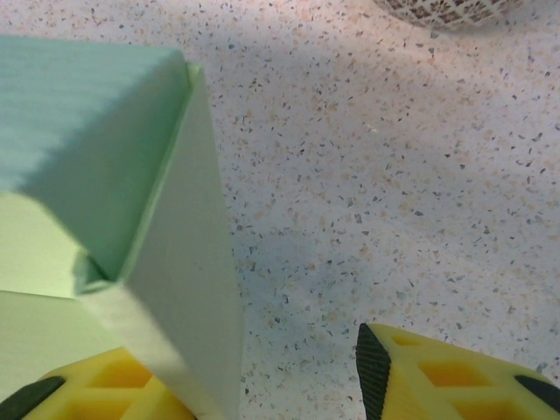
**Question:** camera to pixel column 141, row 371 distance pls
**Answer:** 7.0 centimeters

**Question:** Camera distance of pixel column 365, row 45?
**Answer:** 18.3 centimeters

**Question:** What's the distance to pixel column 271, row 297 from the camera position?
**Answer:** 16.5 centimeters

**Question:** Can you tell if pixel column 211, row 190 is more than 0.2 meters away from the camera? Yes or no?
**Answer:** no

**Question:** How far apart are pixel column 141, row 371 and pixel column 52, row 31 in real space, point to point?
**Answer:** 23.9 centimeters

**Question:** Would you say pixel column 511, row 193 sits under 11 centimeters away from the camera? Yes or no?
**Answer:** no

